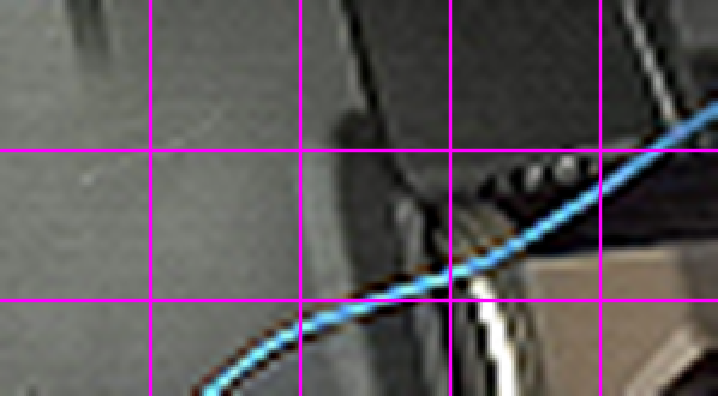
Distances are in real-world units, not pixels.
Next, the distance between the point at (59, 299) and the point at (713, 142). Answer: 35.1 cm.
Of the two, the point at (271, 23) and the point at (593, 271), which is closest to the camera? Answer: The point at (593, 271).
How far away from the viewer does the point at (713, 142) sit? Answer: 46.4 cm.
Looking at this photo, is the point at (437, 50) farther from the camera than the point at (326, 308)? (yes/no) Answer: Yes.
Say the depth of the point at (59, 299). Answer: 39.1 cm.
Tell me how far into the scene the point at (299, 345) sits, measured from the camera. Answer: 39.4 cm.
